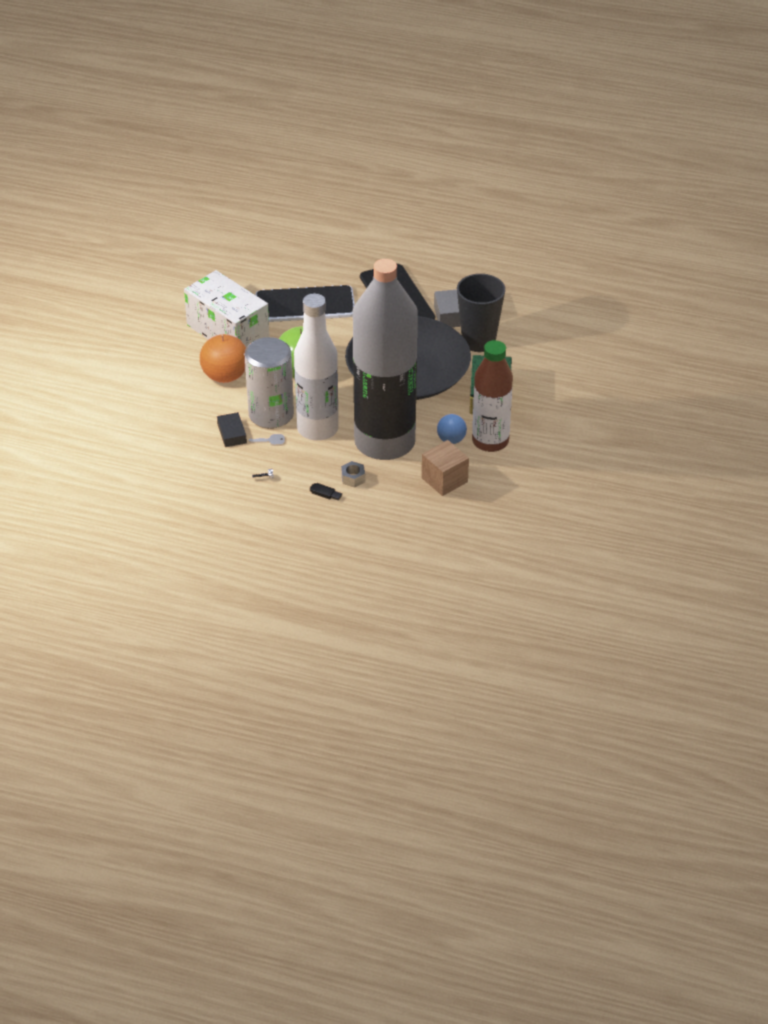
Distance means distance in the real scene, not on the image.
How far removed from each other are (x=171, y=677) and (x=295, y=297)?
30.48 inches

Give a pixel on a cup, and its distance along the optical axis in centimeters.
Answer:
[480,308], 294.4 centimeters

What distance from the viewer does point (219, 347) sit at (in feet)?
9.587

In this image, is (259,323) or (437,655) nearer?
(437,655)

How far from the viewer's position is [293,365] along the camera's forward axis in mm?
2926

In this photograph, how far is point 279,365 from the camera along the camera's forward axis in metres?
2.812

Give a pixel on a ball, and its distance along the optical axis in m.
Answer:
(451, 428), 2.840 m

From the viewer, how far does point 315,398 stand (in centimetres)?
281.9

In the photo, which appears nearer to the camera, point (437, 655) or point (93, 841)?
point (93, 841)

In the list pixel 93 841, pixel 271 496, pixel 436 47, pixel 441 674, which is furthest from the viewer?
pixel 436 47

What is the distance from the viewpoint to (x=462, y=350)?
297.1cm

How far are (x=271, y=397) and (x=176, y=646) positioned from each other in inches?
17.07

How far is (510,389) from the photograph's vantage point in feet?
9.168

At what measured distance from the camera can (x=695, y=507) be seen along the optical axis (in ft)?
9.118

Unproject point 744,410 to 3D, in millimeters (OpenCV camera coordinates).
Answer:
(524, -148, 2923)

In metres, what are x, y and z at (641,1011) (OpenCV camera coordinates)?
(0.284, 0.550, 2.215)

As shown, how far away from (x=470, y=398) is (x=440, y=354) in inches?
5.16

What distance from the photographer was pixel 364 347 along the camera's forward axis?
106.86 inches

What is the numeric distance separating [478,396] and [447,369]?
18.5cm
